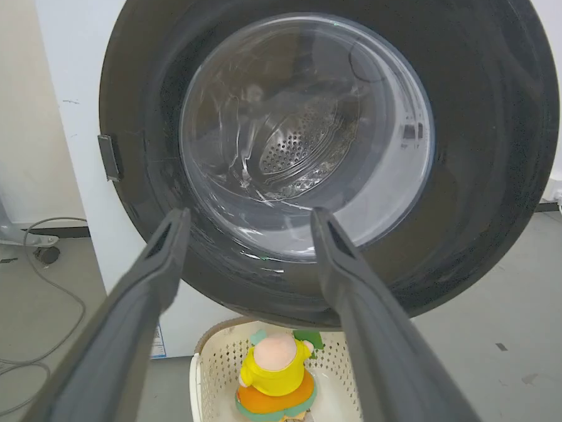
Estimate the distance that separates the surface at <519, 342> and the surface at <252, 400>.
roughly 24.8 in
Looking at this photo, what's the depth of the surface at <542, 93>?
Close to 10.6 in.
Distance, the surface at <238, 387> to the surface at <105, 71>?
approx 21.3 in
Which object has the greater depth, the surface at <238, 387> or the surface at <539, 279>?
The more distant is the surface at <539, 279>.
Between the surface at <36, 240> and the surface at <542, 93>, what's the distance?
That's roughly 47.9 in.
